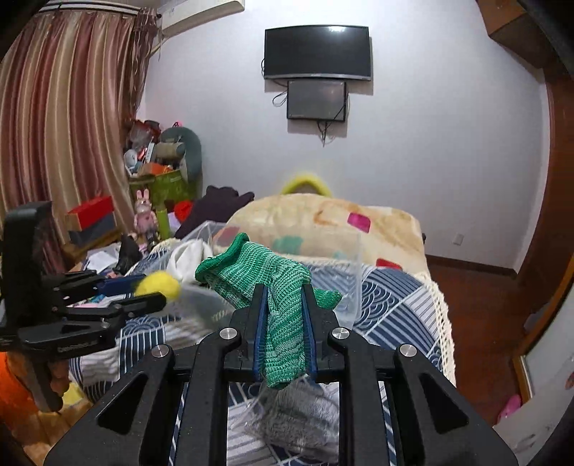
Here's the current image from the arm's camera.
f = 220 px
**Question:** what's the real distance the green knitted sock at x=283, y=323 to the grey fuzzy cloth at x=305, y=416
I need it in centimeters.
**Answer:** Looks like 10.9 cm.

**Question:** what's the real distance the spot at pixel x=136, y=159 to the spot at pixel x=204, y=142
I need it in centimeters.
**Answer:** Looks like 64.4 cm.

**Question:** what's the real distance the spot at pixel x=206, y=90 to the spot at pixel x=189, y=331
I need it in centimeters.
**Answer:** Looks like 185.2 cm.

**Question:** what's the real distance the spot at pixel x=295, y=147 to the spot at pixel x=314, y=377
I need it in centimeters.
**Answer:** Looks like 158.5 cm.

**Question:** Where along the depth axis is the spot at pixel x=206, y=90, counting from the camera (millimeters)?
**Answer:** The spot at pixel x=206, y=90 sits about 1447 mm away.

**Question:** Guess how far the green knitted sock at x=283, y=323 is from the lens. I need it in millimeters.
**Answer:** I'd say 101 mm.

